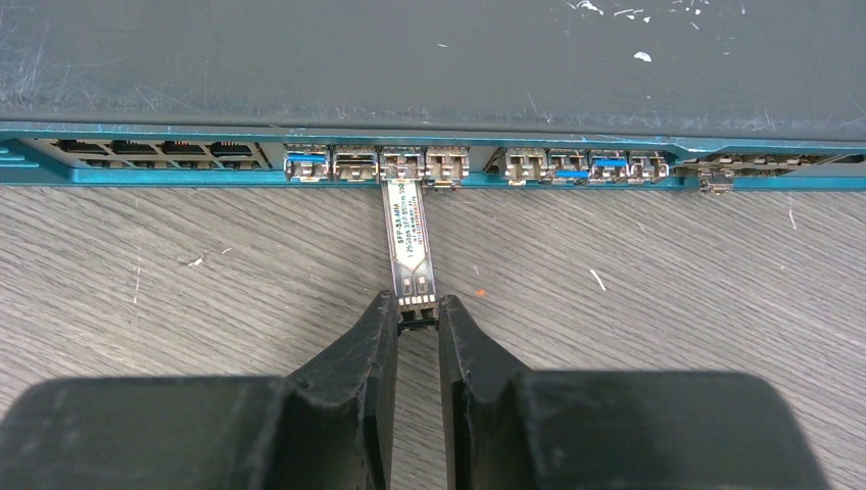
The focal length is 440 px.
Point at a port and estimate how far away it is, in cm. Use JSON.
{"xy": [355, 158], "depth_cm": 13.9}
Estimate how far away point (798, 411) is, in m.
0.18
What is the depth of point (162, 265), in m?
0.15
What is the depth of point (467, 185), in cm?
16.5
